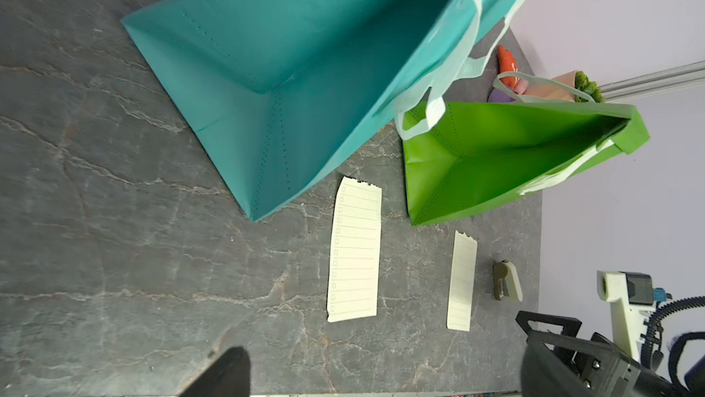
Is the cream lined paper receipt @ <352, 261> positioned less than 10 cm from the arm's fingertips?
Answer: Nope
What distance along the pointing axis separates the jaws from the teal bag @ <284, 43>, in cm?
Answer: 16 cm
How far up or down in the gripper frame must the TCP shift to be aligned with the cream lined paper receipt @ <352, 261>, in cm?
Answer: Down: 14 cm
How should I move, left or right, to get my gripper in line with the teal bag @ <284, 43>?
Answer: Left
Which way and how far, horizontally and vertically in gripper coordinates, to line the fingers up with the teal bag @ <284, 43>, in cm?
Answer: Left: 6 cm, up: 7 cm
